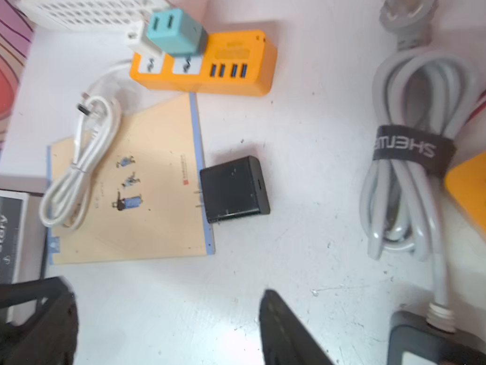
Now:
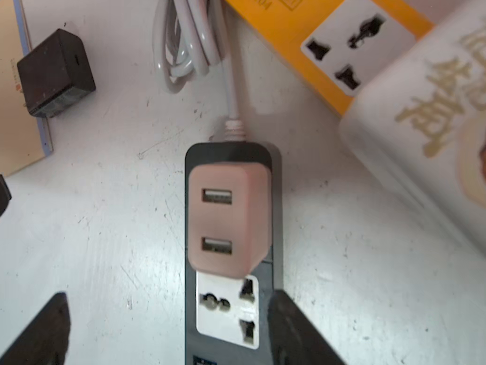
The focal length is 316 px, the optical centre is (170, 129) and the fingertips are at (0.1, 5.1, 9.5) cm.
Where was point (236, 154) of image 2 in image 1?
[455, 357]
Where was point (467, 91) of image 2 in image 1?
out of view
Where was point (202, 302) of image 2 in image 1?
out of view
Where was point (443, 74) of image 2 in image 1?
out of view
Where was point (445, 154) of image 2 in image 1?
out of view
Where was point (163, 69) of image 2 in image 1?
[379, 241]
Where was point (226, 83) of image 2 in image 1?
[435, 265]
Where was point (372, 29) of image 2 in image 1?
out of view
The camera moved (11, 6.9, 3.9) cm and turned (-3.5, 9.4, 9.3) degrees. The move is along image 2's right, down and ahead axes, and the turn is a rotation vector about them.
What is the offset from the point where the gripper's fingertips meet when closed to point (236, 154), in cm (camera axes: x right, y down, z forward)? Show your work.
Same point in image 1: (455, 357)
Lens distortion: small
Corrected for the turn = (455, 357) rotated by (3.5, -9.4, -9.3) degrees = (390, 267)
Shift in x = 390 - 236 = 154 px
Pixels from centre = 390 - 170 = 220 px
Depth = (focal length * move right - pixels from centre * move ahead) / shift = (316 * 11 - 220 * 3.9) / 154 = (3476 - 858) / 154 = 2618 / 154 = 17.0 cm
Right of the camera = (x - centre x) * depth / focal length = (236 - 170) * 17.0 / 316 = 3.6 cm
Down from the camera = (y - centre y) * depth / focal length = (154 - 129) * 17.0 / 316 = 1.3 cm
Offset = (right, down, depth) - fingertips = (3.6, 1.3, 17.0) - (0.1, 5.1, 9.5) = (3.5, -3.8, 7.5) cm
Between the fingers? no
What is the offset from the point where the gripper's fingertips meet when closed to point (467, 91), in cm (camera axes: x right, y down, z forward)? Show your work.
Same point in image 1: out of view, so can't triangulate
Estimated depth ≈ 8.1 cm
Right of the camera = (x - centre x) * depth / focal length = (467 - 170) * 8.1 / 316 = 7.6 cm
Down from the camera = (y - centre y) * depth / focal length = (91 - 129) * 8.1 / 316 = -1.0 cm
Offset = (right, down, depth) - fingertips = (7.6, -1.0, 8.1) - (0.1, 5.1, 9.5) = (7.5, -6.1, -1.4) cm
Between the fingers? no
